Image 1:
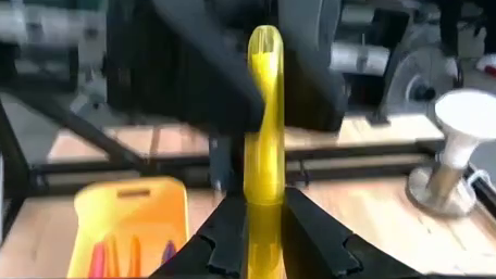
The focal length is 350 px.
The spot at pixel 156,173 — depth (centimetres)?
55.0 cm
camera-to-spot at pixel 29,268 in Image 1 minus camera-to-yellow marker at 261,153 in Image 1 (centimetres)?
35.3 cm
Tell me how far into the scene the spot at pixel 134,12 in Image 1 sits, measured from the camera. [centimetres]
12.1 cm
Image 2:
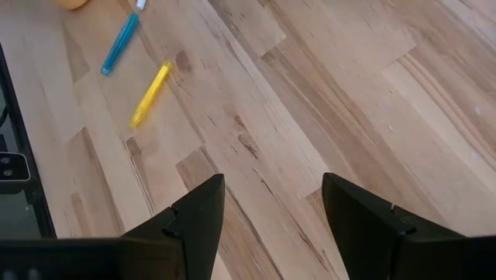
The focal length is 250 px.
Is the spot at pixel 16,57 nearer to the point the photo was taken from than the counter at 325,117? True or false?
false
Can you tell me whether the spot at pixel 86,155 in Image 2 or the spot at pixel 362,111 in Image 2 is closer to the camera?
the spot at pixel 362,111 in Image 2
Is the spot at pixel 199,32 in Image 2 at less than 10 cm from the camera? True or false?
false
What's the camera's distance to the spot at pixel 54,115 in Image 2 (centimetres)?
34.6 cm
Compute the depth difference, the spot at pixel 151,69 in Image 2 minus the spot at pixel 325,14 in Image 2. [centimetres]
5.6 cm
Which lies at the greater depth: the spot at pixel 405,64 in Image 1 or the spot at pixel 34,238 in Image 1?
the spot at pixel 405,64 in Image 1
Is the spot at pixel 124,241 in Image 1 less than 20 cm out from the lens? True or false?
false
